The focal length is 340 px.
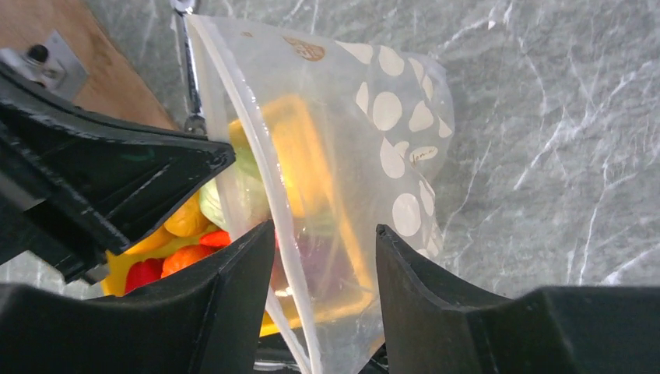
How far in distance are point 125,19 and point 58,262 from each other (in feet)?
1.585

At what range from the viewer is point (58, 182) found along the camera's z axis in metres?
0.149

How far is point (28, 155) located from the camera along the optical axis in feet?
0.456

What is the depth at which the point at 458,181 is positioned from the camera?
379 mm

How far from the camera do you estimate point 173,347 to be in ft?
0.192

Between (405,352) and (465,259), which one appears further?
(465,259)

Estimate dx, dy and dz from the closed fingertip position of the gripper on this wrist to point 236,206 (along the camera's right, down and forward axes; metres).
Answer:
(-0.060, -0.005, 0.075)

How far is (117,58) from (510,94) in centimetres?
53.3

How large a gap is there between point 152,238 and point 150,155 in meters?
0.301

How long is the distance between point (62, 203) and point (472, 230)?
0.360 m

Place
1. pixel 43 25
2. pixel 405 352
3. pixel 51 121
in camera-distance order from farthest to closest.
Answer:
1. pixel 43 25
2. pixel 51 121
3. pixel 405 352

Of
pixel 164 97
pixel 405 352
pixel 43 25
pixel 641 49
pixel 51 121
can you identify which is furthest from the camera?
pixel 43 25

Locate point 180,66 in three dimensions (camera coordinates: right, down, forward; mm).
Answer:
(-221, -168, 475)

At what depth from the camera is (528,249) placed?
1.191 feet

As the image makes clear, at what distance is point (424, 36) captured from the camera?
1.238 ft

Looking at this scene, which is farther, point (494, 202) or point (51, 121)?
point (494, 202)

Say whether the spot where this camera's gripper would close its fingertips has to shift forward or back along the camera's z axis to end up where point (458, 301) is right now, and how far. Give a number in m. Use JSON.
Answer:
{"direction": "back", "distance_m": 0.083}

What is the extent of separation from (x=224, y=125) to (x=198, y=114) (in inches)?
11.65

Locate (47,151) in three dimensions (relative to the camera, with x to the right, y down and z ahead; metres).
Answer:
(-0.128, -0.015, 0.148)

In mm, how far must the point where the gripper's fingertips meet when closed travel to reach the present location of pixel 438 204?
268

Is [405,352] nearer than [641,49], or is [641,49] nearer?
[405,352]

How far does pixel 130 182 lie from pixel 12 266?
2.199 ft

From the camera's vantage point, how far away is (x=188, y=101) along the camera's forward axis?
475mm

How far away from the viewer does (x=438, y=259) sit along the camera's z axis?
1.276 ft

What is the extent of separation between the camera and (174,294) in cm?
6.9

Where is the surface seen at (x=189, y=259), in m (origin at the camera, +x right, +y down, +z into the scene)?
(-0.188, 0.094, 0.432)

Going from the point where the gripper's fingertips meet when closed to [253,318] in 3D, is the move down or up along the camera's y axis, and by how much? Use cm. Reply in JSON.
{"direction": "down", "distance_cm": 2.5}
